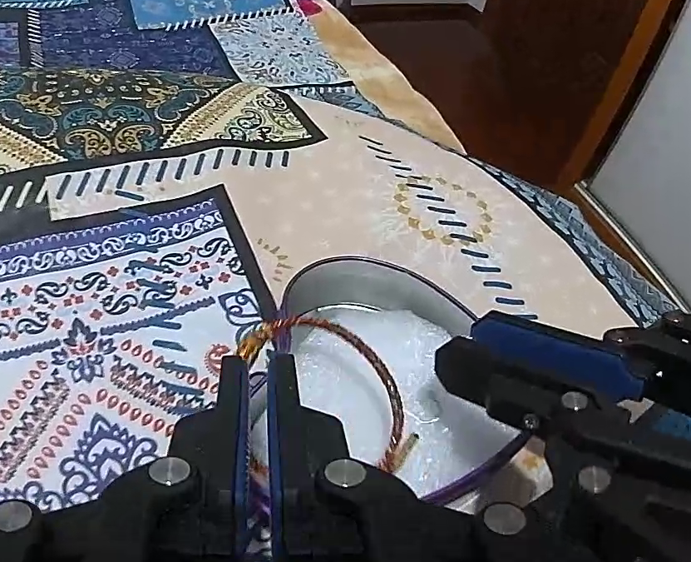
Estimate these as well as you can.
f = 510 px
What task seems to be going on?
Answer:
The gripper seems to be moving a braided cord bracelet into or out of a heart-shaped container.
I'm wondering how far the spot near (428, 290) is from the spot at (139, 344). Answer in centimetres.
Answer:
Somewhere around 11.5 centimeters.
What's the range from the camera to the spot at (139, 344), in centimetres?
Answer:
Estimated at 19.1 centimeters.
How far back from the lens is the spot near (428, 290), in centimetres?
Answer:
It's roughly 19.0 centimeters from the lens.
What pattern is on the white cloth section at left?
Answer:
Blue and red ornamental paisley-like motifs
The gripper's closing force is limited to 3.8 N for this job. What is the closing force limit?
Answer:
3.8 N
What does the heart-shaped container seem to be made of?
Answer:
Metal, probably tin
